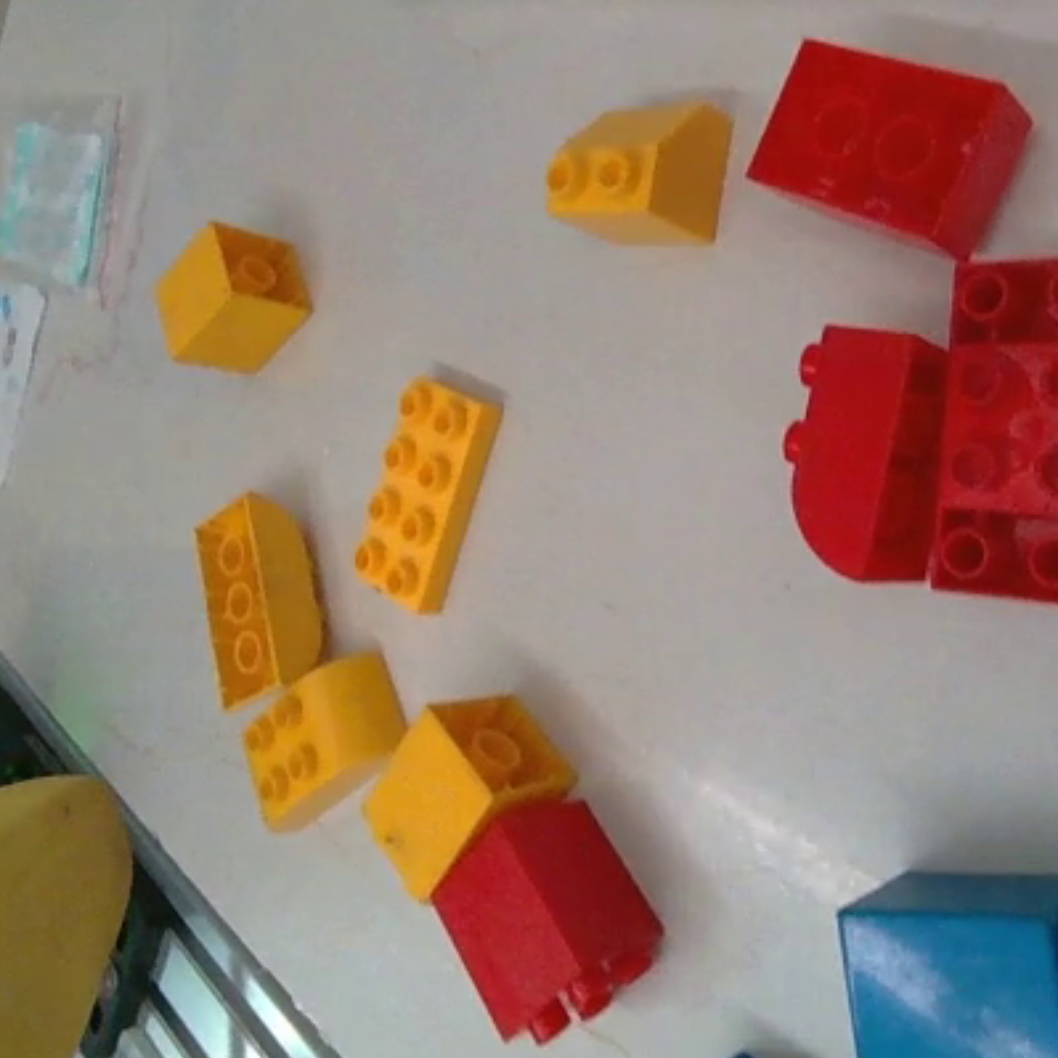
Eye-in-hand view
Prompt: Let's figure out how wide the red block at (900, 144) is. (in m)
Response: I'd put it at 0.031 m.

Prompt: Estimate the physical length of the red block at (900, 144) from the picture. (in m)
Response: around 0.051 m

